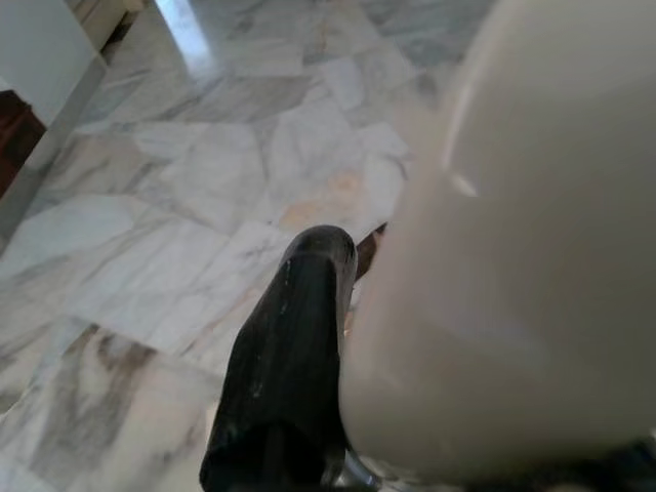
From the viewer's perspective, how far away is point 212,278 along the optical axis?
103.7 cm

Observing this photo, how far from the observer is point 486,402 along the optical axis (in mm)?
67

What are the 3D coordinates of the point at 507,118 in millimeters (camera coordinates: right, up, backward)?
(27, 19, -64)

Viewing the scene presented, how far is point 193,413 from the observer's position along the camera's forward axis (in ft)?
2.746

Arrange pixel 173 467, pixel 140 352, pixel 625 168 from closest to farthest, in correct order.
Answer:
1. pixel 625 168
2. pixel 173 467
3. pixel 140 352

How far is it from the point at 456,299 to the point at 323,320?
0.026m

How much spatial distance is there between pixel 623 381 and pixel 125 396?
3.300ft

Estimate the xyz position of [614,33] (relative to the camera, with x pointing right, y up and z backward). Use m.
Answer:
(0.043, 0.032, -0.063)

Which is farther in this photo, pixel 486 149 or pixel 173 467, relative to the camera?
pixel 173 467

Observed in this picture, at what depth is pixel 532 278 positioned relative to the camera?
0.064m

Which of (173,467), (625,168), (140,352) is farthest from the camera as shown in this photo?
(140,352)

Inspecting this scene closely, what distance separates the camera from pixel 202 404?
2.768ft

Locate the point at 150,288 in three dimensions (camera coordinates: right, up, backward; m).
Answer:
(-0.465, -0.118, -1.056)

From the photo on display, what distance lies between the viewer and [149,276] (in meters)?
1.082

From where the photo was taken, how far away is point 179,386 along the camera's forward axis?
0.874 metres

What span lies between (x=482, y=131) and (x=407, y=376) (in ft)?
0.136

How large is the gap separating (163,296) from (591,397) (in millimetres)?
1076

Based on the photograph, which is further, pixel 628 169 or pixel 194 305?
pixel 194 305

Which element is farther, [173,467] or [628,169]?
[173,467]

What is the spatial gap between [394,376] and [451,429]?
0.041 feet

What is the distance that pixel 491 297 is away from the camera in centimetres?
6.6

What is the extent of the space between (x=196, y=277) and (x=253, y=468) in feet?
3.426

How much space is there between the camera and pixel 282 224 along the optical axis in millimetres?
1106
